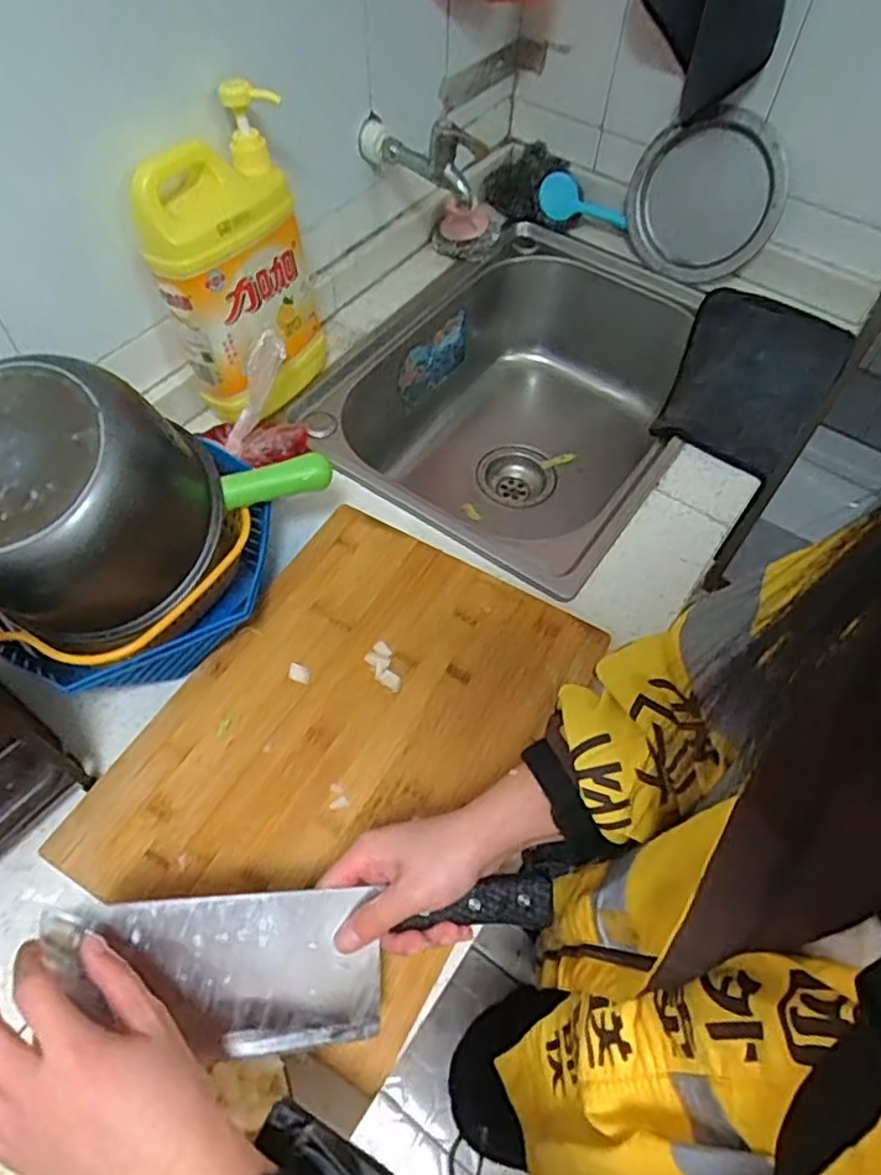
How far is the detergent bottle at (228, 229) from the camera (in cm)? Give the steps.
Endpoints: (219, 85), (283, 408)
Physical size ~ 31.6 cm
Apparent size = sqrt((283 - 219)**2 + (408 - 85)**2) = 329 px
Focal length ~ 700 px
Distance from the camera = focal length * physical size / apparent size = 700 * 31.6 / 329 = 67.2 cm
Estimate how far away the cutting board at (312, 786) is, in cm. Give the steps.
Endpoints: (376, 519), (100, 899)
Physical size ~ 37.3 cm
Apparent size = sqrt((376 - 100)**2 + (899 - 519)**2) = 470 px
Distance from the camera = focal length * physical size / apparent size = 700 * 37.3 / 470 = 55.6 cm
